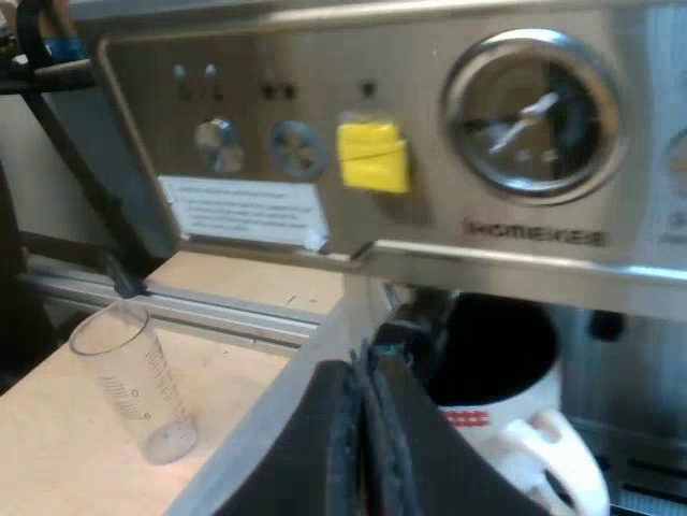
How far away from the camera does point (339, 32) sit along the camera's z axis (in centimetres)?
17.2

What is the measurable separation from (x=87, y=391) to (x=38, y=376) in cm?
6.7

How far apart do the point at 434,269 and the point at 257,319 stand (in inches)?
16.36

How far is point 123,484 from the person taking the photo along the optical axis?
1.559 feet

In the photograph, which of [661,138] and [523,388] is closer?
[661,138]

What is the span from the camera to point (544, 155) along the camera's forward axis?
6.43 inches

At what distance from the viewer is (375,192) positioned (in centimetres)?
19.4

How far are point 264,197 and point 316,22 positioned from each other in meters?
0.06

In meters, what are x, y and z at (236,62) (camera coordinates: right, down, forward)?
(-0.034, -0.060, 0.193)

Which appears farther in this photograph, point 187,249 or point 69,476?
point 69,476

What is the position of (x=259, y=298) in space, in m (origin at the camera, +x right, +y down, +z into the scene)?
(-0.095, 0.029, 0.659)

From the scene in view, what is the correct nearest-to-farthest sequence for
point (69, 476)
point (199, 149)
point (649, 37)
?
point (649, 37)
point (199, 149)
point (69, 476)

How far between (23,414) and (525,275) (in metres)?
0.52

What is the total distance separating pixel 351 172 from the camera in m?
0.19

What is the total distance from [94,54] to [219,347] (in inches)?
15.82

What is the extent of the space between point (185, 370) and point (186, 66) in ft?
1.35

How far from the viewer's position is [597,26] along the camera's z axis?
0.467 ft

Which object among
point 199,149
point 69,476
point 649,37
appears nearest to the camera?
point 649,37

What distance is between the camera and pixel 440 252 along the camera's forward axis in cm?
19.4

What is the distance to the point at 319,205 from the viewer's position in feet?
0.68

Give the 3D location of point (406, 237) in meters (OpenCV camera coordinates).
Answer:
(0.016, -0.010, 0.197)

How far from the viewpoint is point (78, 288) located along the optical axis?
2.310 feet

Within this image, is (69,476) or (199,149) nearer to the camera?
(199,149)
